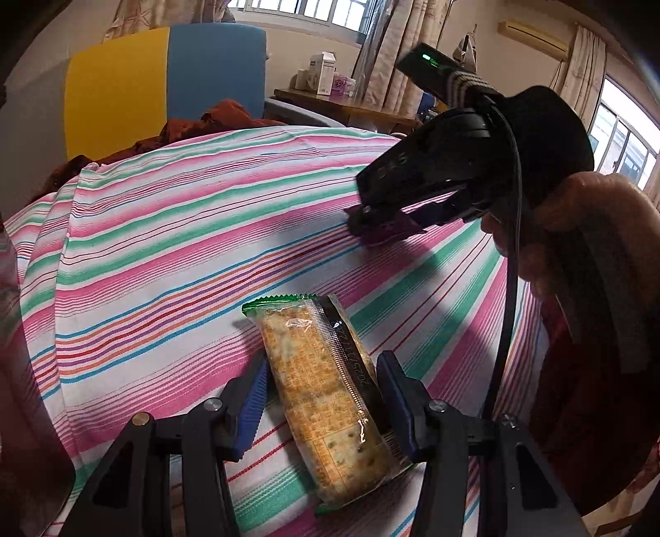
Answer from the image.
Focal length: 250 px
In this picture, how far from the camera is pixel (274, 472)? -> 3.4 inches
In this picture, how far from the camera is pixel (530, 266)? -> 3.9 inches
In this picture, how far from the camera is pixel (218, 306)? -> 5.5 inches
